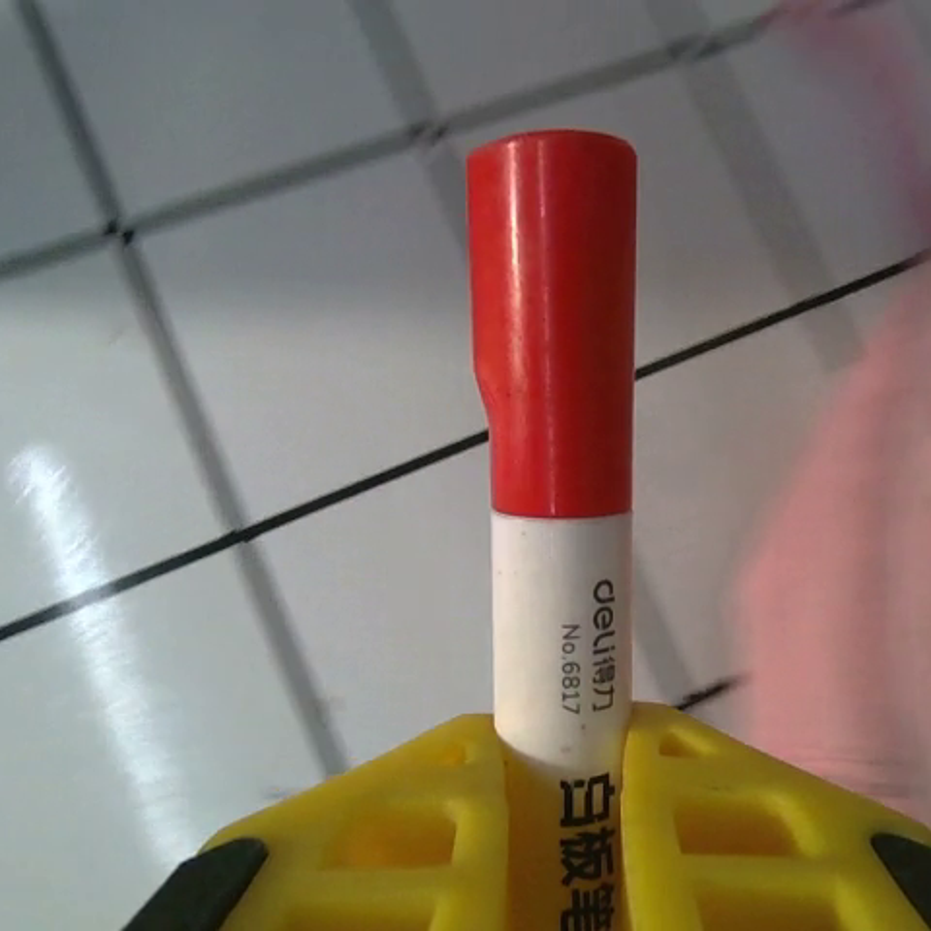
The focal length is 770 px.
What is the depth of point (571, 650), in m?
0.078
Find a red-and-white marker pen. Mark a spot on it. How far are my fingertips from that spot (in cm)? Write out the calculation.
Where the fingertips would meet: pixel (559, 756), depth ≈ 9.3 cm
Red-and-white marker pen: pixel (553, 194), depth ≈ 7.2 cm
Ahead = object depth − fingertip depth = 7.2 − 9.3 = -2.1 cm
Right of the fingertips ≈ -0.1 cm
Down from the fingertips ≈ -6.1 cm
Total distance = √(ahead² + right² + down²) = √((-2.1)² + (-0.1)² + (-6.1)²) = 6.5 cm
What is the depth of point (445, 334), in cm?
23.9
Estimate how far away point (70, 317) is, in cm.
22.3
